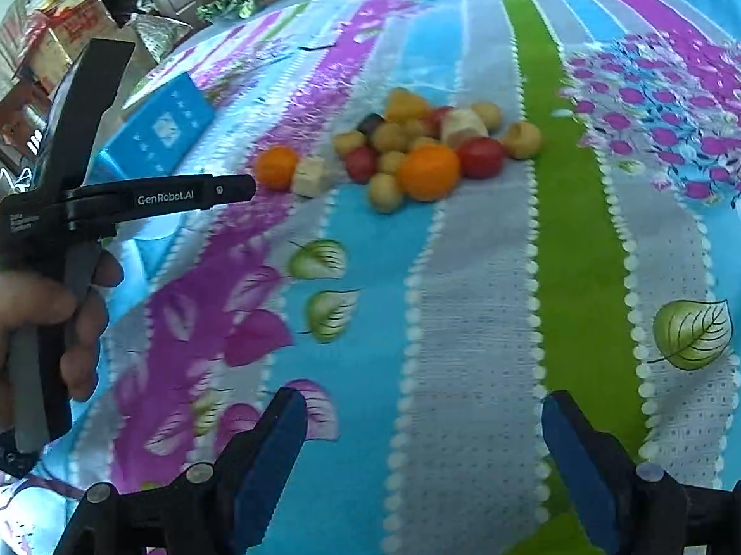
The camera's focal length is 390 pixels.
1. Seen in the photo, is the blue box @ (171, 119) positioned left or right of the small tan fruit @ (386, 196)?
left
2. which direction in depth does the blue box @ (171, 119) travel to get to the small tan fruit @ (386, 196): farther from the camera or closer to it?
closer
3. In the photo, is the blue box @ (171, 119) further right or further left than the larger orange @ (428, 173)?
left
